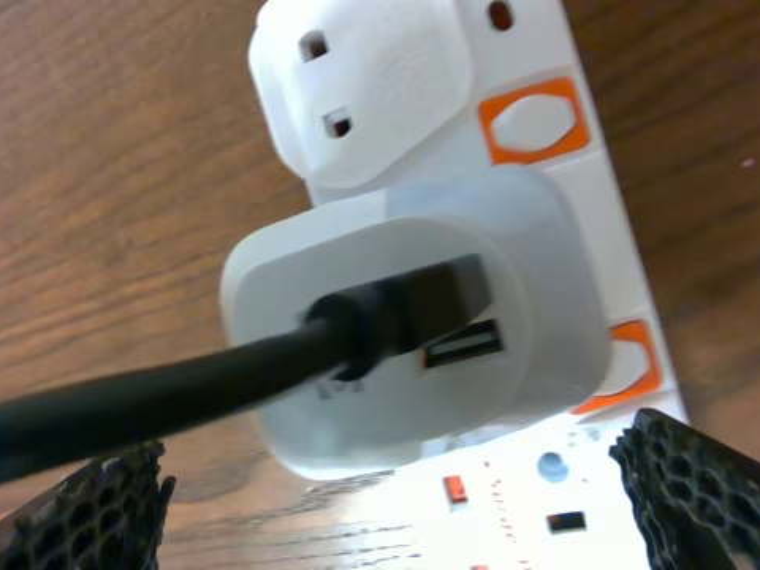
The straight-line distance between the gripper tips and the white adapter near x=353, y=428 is 1.3 cm.
